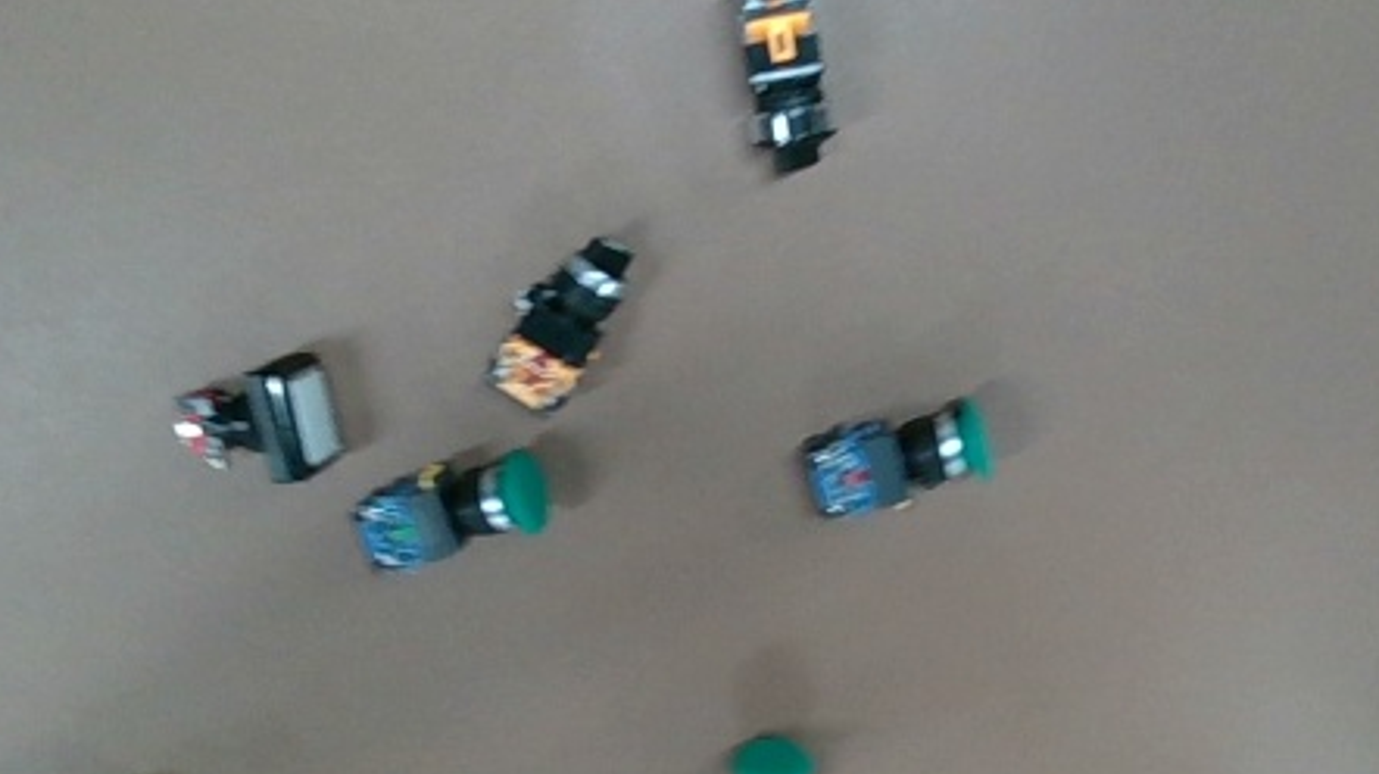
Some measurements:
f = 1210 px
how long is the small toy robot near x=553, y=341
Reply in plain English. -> Looks like 7.7cm.
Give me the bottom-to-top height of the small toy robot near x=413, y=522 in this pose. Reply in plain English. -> I'd say 3.3cm.
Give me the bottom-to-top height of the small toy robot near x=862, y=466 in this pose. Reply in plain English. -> It's 2.9cm tall.
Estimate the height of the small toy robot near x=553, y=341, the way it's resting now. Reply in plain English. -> Its top is 2.9cm up.
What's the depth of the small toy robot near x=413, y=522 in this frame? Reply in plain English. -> I'd estimate 52.3cm.
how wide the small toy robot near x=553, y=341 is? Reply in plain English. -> About 3.7cm across.
